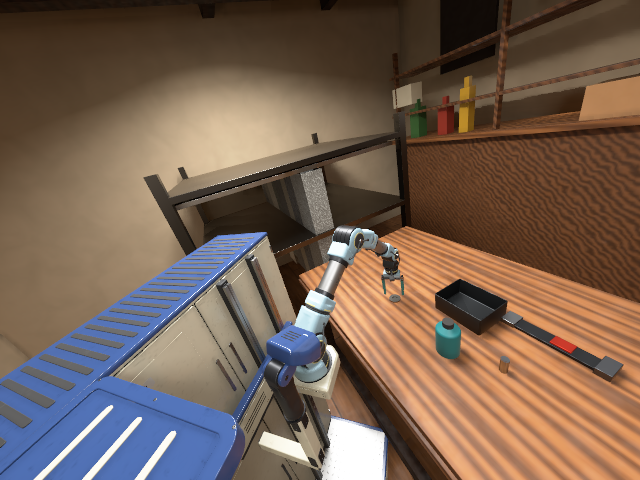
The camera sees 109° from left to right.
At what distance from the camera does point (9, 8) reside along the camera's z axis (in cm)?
153.6

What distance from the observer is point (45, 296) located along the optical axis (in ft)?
8.286

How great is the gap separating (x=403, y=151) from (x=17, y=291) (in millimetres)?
4112

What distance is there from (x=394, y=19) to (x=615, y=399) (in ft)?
14.546

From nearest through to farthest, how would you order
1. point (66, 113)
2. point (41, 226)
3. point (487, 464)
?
point (487, 464)
point (66, 113)
point (41, 226)

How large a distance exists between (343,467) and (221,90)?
3.506 m

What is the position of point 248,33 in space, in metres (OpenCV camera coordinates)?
(-0.812, -2.346, 2.591)

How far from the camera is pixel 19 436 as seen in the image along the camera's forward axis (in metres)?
0.335

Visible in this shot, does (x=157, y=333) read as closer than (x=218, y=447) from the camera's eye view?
No

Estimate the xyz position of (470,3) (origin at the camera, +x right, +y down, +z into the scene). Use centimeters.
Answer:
(153.8, -241.7, 233.0)

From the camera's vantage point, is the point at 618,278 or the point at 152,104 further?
the point at 152,104

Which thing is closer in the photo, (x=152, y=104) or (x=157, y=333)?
(x=157, y=333)

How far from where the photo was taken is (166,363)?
51.2 centimetres

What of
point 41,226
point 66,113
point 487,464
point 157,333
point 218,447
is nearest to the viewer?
point 218,447

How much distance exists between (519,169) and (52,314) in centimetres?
514.6

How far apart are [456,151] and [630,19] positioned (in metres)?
1.334

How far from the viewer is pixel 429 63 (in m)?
2.467

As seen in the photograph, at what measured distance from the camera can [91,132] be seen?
7.529 ft

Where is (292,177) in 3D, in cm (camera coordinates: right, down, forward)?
(-20.8, -47.2, 172.2)

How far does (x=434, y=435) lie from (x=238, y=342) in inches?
26.47

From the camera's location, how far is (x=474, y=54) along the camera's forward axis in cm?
246.0

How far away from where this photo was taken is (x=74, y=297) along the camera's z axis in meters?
2.639

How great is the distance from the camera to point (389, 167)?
3.976 meters
